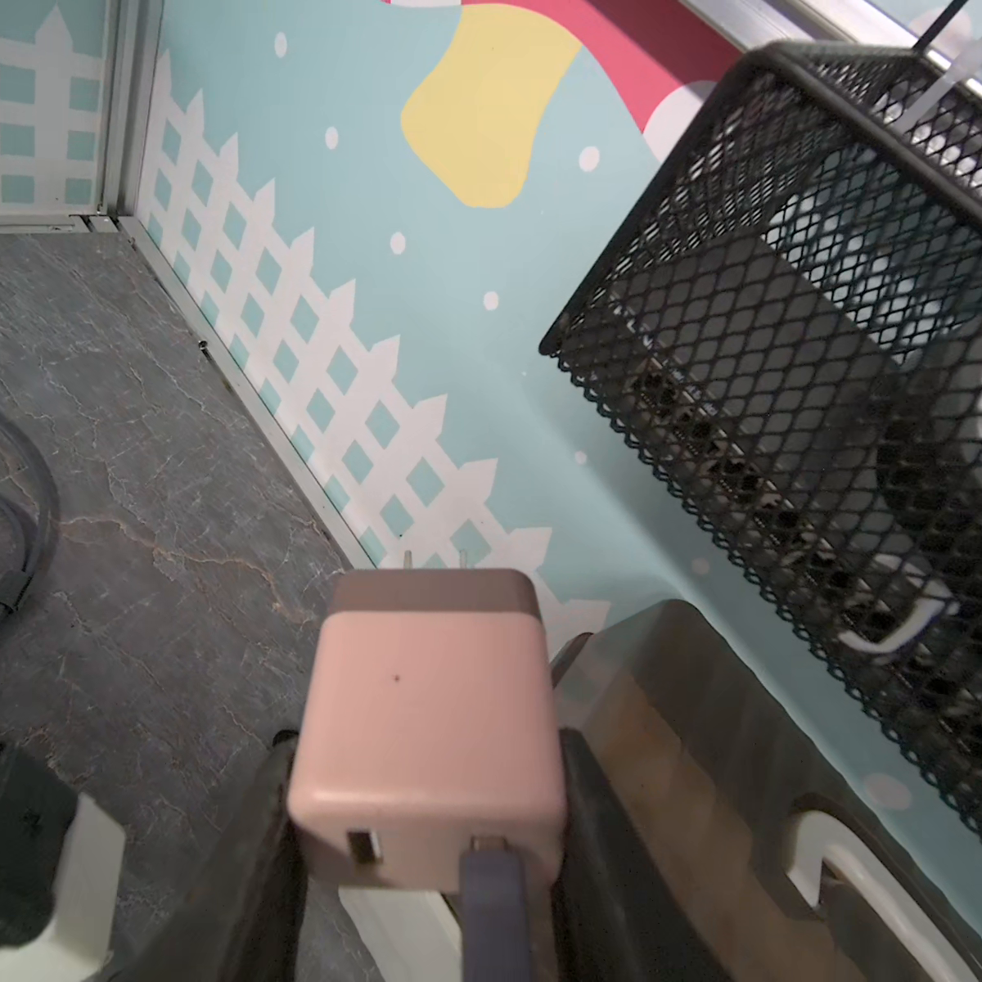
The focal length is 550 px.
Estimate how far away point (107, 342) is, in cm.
49.1
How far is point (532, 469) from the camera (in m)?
0.385
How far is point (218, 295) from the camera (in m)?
0.571
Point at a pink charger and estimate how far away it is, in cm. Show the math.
Pixel: (430, 722)
Endpoints: (300, 732), (557, 730)
Size in the image = sqrt((557 - 300)^2 + (732 - 730)^2) = 257 px
True size: about 3.9 cm
Distance = focal length * true size / size in the image = 550 * 3.9 / 257 = 8.3 cm
